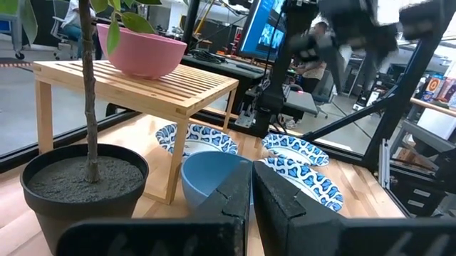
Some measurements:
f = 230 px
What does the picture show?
A robot gripper is over a wooden tabletop with potted plants, a small slatted wooden stand, a light blue bowl-like container and blue-and-white patterned plates, with a cluttered workspace behind.
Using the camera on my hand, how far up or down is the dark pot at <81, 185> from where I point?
85 millimeters down.
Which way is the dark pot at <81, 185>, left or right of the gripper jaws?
Left.
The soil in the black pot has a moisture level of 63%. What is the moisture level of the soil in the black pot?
The soil's moisture level is 63%.
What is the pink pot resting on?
The pink pot is on the slatted wooden stand.
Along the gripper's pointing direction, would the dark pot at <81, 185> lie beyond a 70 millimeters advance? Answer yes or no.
Yes.
